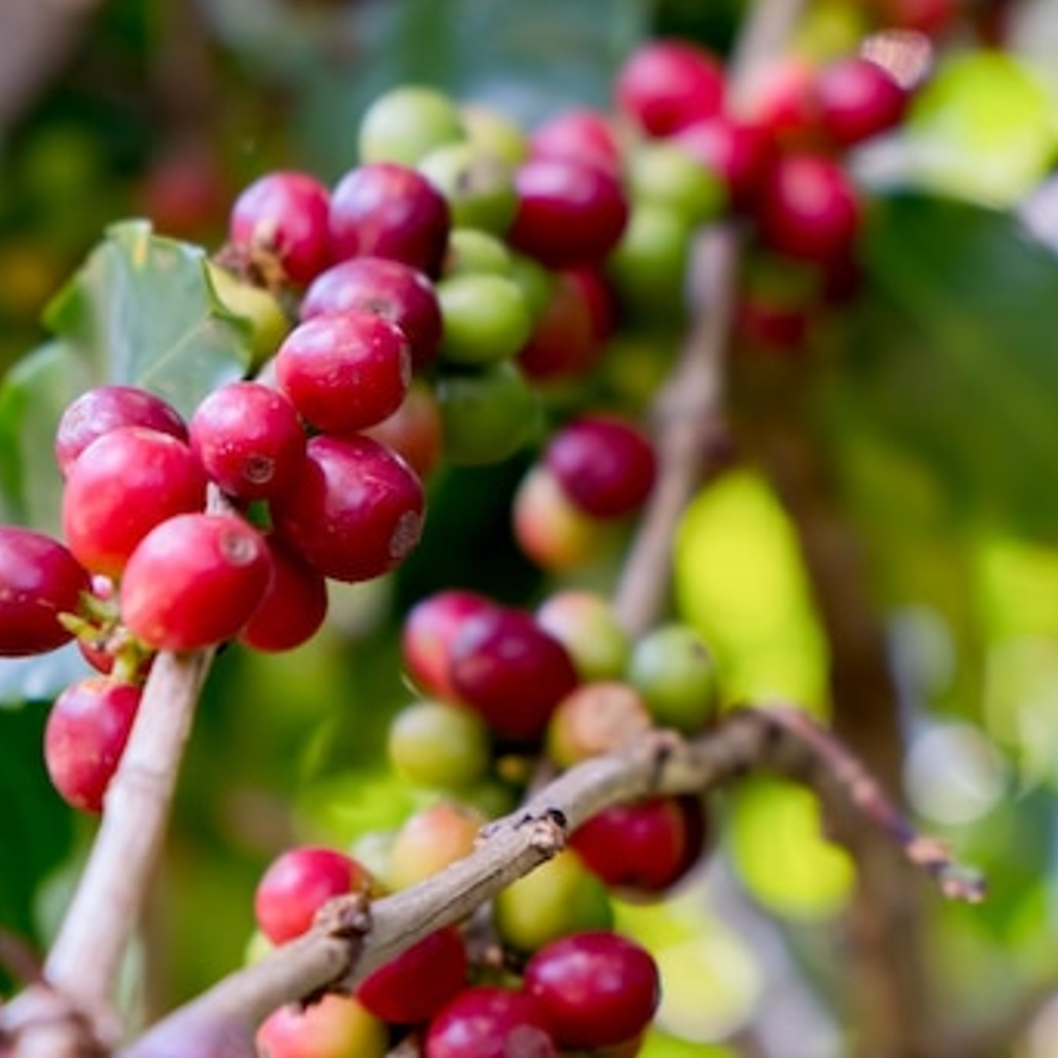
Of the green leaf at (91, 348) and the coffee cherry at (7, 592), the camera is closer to the coffee cherry.
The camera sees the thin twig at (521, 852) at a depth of 11 in.
